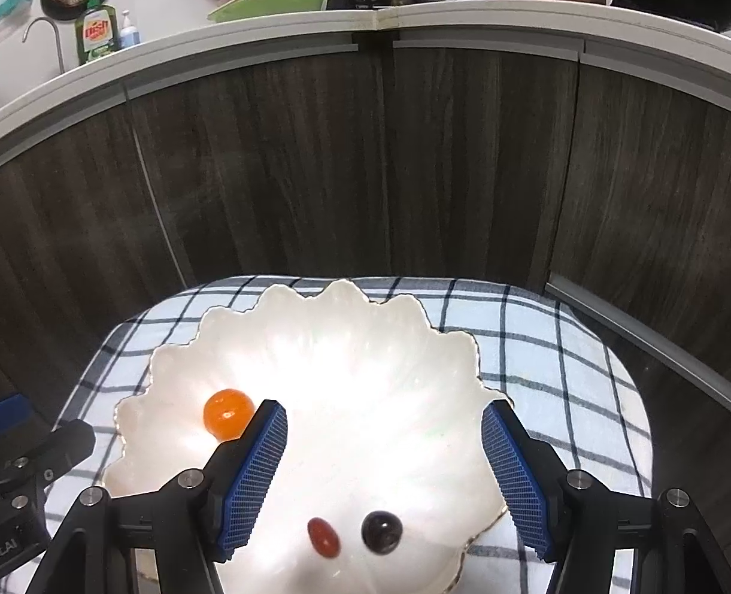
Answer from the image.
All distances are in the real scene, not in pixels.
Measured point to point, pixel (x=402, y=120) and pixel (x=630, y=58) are 42.6 cm apart.
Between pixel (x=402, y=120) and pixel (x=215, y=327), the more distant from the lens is pixel (x=402, y=120).
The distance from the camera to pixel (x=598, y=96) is 32.2 cm.
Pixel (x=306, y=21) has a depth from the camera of 45.7 cm.
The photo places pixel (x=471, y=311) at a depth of 38.1 cm.
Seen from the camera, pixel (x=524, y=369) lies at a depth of 31.2 cm.
